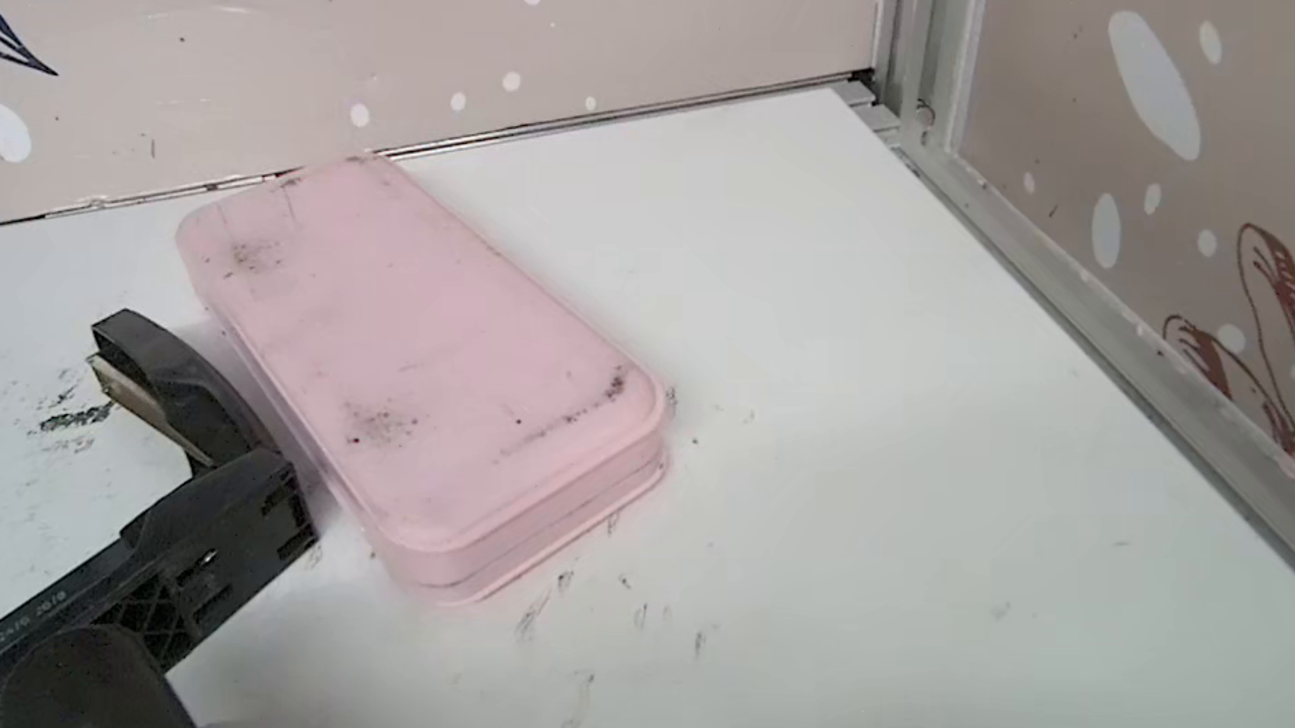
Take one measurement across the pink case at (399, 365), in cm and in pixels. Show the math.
Physical span ≈ 8.6 cm
Opposite edges: (301, 435), (527, 275)
Span in pixels = √((527 - 301)² + (435 - 275)²) = 277 px
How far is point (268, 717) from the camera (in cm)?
22.6
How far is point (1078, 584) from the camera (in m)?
0.238
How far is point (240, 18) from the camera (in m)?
0.436
